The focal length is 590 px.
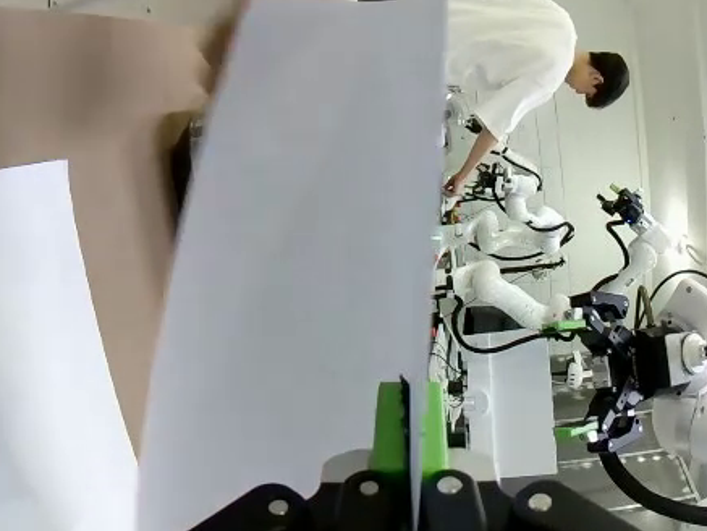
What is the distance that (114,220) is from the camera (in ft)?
1.276

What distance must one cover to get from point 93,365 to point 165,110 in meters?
0.220

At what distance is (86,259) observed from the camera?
35.6cm

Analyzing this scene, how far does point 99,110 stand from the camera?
0.374 meters

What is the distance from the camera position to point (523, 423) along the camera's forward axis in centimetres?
235.5

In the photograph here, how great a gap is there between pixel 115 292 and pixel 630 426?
0.464m

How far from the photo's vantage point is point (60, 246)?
0.332 metres

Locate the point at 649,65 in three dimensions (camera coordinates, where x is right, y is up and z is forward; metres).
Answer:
(2.588, 1.744, 4.452)

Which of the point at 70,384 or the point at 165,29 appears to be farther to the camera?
the point at 165,29

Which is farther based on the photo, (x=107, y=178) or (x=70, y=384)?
(x=107, y=178)

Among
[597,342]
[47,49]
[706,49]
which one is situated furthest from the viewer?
[706,49]

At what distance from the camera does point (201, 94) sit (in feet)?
1.712

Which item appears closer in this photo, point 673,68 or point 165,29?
point 165,29

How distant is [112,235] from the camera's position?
0.386m

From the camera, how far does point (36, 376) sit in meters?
0.301

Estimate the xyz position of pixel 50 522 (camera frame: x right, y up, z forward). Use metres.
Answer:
(-0.181, -0.153, 0.291)

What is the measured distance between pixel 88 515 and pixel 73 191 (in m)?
0.207

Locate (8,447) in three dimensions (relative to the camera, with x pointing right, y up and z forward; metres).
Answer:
(-0.190, -0.101, 0.271)

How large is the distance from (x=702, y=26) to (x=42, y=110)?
429.8 centimetres

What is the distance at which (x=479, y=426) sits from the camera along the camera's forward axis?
2404mm

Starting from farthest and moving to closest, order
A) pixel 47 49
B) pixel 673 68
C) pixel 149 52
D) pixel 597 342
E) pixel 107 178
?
1. pixel 673 68
2. pixel 597 342
3. pixel 149 52
4. pixel 107 178
5. pixel 47 49

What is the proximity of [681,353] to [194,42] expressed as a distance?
0.549m

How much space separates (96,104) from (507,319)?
226.7cm
